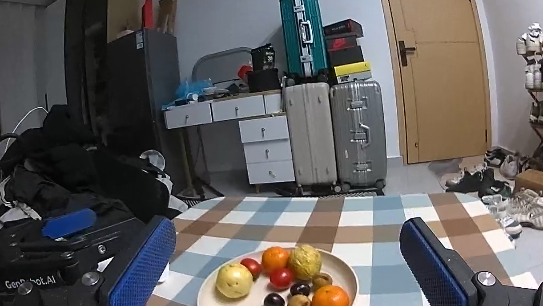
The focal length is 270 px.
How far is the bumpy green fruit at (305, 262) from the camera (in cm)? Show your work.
Real span ≈ 4.7 cm
Endpoints: (288, 262), (322, 262)
Apparent span = 322 - 288 = 34 px
Depth = focal length * real span / apparent span = 270 * 4.7 / 34 = 37.3 cm
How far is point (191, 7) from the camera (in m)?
2.50
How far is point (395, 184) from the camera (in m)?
2.06
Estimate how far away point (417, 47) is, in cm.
224.0
